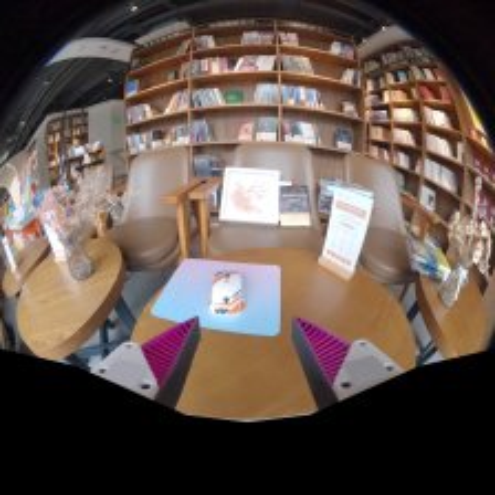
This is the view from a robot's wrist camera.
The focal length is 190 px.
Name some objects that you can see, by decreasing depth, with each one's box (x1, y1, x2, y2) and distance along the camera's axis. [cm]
book: [239, 122, 254, 141]; 176.0 cm
book: [336, 128, 351, 150]; 156.9 cm
book: [225, 91, 243, 104]; 150.5 cm
brown leather chair: [190, 141, 323, 256]; 96.4 cm
white framed picture: [219, 168, 281, 225]; 94.9 cm
book: [281, 186, 312, 225]; 92.6 cm
brown leather chair: [104, 146, 201, 272]; 86.6 cm
brown leather chair: [345, 155, 415, 285]; 71.8 cm
white sign with wooden base: [318, 188, 373, 281]; 39.7 cm
pink blue mouse pad: [150, 259, 281, 336]; 39.6 cm
round wooden side table: [133, 247, 415, 420]; 25.3 cm

